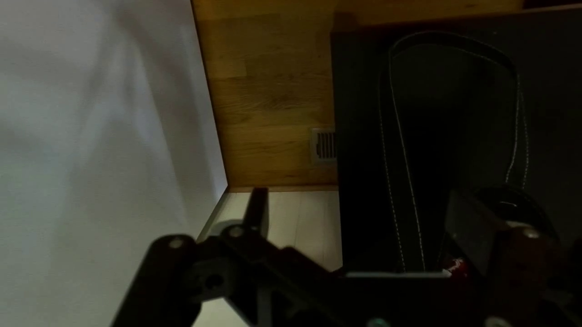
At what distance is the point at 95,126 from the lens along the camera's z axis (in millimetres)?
580

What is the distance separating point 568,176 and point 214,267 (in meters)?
0.712

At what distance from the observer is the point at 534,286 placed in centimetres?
8.4

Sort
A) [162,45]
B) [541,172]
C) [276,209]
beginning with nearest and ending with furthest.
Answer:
1. [541,172]
2. [162,45]
3. [276,209]

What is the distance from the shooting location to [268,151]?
46.46 inches

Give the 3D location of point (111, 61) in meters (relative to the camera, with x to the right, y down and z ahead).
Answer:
(-0.340, -0.194, 0.624)

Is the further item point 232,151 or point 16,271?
point 232,151

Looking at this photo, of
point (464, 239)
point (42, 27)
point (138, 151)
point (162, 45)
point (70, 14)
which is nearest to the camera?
point (464, 239)

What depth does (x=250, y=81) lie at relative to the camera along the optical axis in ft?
3.502

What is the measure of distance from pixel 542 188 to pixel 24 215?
2.748 feet

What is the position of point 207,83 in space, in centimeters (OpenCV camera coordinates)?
(-27.9, -26.1, 107.4)

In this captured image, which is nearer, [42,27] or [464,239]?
[464,239]

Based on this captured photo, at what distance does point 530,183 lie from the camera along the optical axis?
2.021 ft

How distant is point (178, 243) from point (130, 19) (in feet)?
2.377

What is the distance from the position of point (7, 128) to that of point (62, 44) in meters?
0.166

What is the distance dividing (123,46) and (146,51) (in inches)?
3.02

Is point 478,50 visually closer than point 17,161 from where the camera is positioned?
No

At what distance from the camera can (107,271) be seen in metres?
0.597

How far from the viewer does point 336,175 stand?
1.204 m

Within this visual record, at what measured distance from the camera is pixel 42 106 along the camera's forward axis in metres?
0.479

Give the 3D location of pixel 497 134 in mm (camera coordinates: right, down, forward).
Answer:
(354, -53, 580)

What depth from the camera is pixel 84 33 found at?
0.559m

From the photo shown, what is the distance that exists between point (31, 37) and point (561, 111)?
81.3 centimetres
